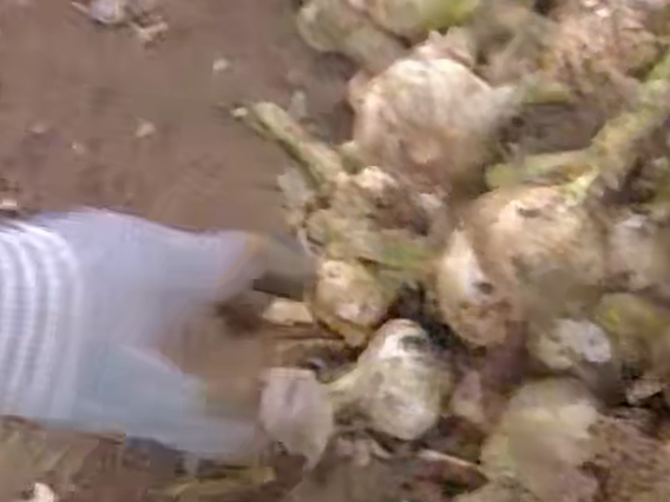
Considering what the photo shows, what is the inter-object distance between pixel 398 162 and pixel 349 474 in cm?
15.6

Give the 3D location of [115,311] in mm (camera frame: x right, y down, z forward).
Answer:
(-72, 20, 309)

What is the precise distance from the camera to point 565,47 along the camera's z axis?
0.392 m

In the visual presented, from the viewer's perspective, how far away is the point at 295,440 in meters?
0.436

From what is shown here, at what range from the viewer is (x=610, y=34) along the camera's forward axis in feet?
1.258

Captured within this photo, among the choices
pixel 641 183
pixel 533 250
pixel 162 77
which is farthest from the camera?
pixel 162 77

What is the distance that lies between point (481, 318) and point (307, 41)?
242 mm

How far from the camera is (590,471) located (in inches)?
14.25

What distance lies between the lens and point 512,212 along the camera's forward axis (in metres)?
0.337

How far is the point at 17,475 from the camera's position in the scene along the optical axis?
0.455m

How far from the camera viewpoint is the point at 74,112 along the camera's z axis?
540 mm

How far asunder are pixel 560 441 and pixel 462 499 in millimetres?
63

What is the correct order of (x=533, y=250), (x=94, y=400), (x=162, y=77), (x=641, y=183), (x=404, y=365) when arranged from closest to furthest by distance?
1. (x=94, y=400)
2. (x=533, y=250)
3. (x=641, y=183)
4. (x=404, y=365)
5. (x=162, y=77)

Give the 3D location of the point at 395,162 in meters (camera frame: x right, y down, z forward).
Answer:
(0.025, -0.036, 0.386)

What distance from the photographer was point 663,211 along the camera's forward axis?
0.365 meters

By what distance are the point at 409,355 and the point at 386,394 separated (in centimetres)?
2.1

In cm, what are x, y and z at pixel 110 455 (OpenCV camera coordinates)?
(-10.9, 9.9, 45.6)

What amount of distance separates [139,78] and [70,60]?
43 mm

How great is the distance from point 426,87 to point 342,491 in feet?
0.638

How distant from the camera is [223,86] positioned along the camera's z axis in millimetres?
550

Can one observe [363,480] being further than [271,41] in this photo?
No

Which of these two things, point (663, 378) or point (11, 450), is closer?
point (663, 378)

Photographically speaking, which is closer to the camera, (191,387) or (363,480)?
(191,387)
